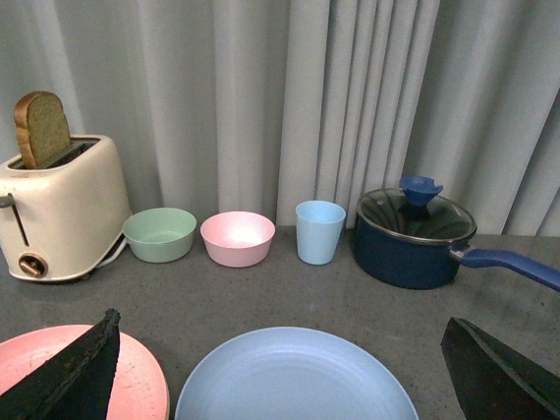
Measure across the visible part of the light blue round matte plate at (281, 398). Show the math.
True span ≈ 22.1 cm
Edges: (179, 399), (410, 399)
Span in the image = 410 - 179 = 231 px
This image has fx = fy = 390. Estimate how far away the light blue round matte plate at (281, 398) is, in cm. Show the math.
Depth = focal length × true span / span in the image = 390 × 22.1 / 231 = 37.3 cm
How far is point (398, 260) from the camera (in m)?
0.547
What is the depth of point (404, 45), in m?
0.539
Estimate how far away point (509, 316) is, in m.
0.518
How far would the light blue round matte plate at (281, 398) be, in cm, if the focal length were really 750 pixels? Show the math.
Depth = focal length × true span / span in the image = 750 × 22.1 / 231 = 71.8 cm
